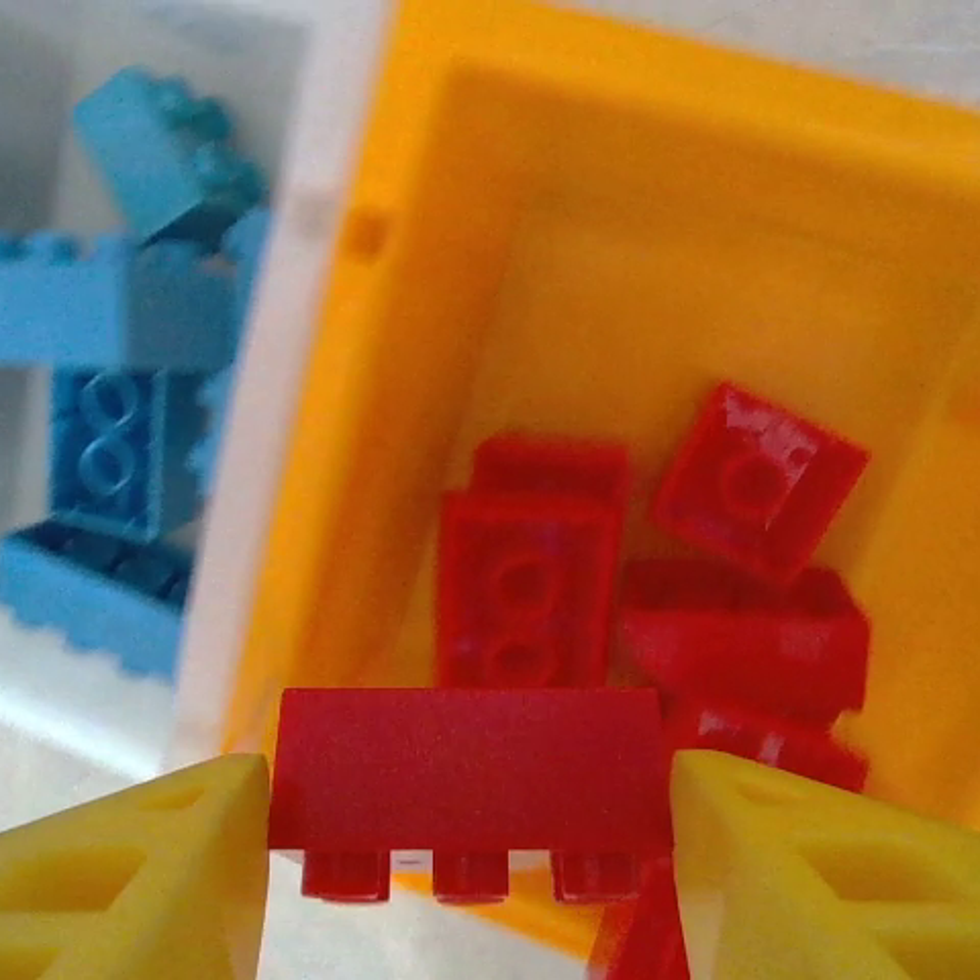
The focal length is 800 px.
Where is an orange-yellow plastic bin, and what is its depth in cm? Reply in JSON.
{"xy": [609, 219], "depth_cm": 17.2}
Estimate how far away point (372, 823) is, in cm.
8.7
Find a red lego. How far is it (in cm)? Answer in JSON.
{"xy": [758, 480], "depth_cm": 15.8}
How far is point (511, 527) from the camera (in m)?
0.152
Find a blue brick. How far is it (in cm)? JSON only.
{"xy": [160, 141], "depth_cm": 16.3}
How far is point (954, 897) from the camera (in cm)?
6.2
